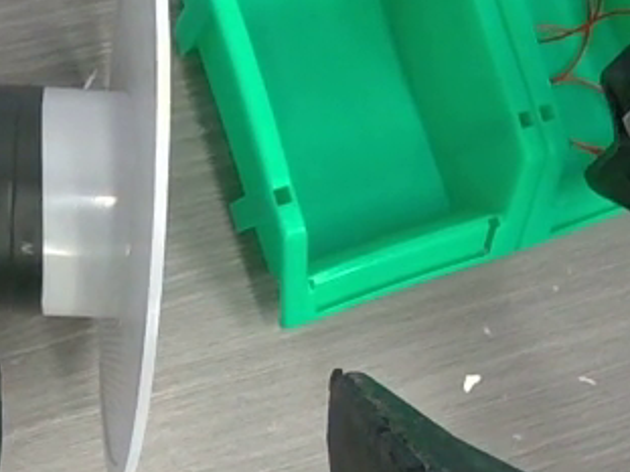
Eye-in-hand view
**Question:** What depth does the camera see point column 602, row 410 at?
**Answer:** 18.8 in.

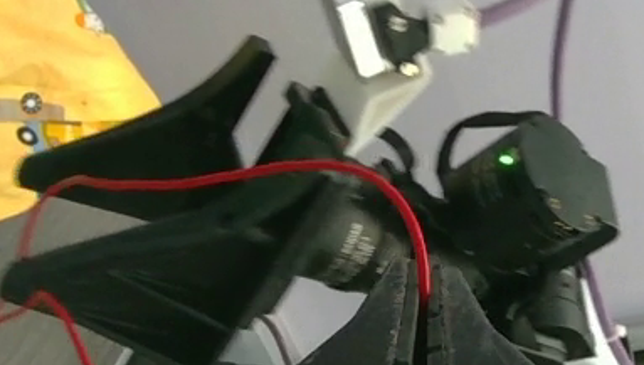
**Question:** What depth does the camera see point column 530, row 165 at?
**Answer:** 11.4 in.

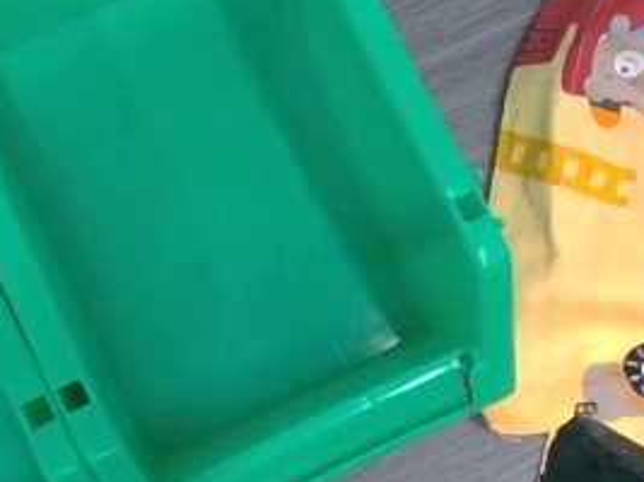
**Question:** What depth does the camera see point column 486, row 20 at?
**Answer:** 14.2 in.

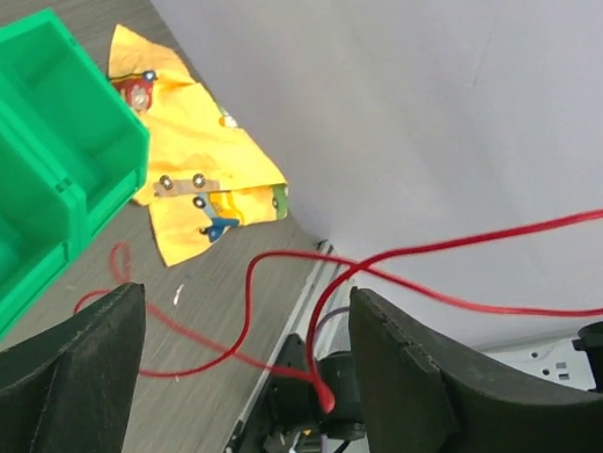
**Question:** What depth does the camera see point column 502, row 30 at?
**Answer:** 24.0 in.

